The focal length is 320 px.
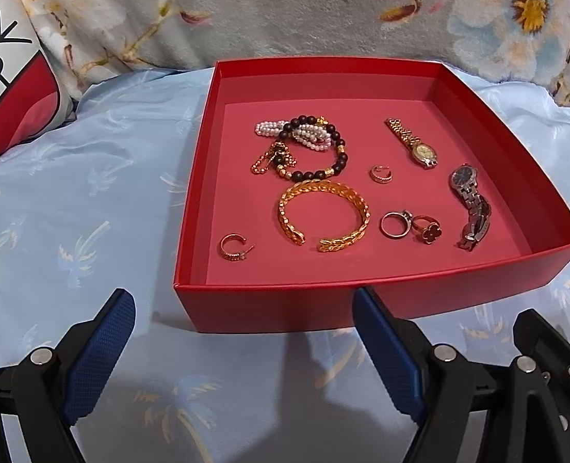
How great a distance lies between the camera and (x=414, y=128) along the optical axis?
27.9 centimetres

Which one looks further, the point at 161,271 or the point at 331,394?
the point at 161,271

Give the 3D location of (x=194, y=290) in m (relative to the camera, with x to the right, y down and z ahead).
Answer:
(-0.035, 0.023, 0.119)

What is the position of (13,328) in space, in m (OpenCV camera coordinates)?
(-0.163, 0.066, 0.135)

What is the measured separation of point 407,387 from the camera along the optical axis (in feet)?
0.237

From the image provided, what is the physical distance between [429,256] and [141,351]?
0.177m

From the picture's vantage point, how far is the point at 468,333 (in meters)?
0.153

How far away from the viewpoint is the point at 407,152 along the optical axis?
0.840 feet

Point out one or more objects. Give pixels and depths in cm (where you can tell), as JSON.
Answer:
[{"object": "silver watch", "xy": [471, 207], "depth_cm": 21.2}, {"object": "plain ring", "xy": [393, 224]}, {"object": "gold watch", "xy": [414, 143], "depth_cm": 25.2}, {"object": "gold chain bangle", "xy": [324, 215]}, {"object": "dark bead bracelet", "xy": [313, 156]}, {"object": "small gold hoop", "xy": [236, 247]}]

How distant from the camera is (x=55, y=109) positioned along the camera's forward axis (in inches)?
14.22

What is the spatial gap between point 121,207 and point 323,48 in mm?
315

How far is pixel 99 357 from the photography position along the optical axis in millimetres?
76

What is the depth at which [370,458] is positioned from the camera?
11.1cm

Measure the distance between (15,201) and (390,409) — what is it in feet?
1.085

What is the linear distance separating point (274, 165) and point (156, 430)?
19.5 cm

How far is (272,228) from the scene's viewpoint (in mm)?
201

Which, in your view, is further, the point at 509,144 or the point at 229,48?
the point at 229,48

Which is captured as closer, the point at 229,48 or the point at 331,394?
the point at 331,394
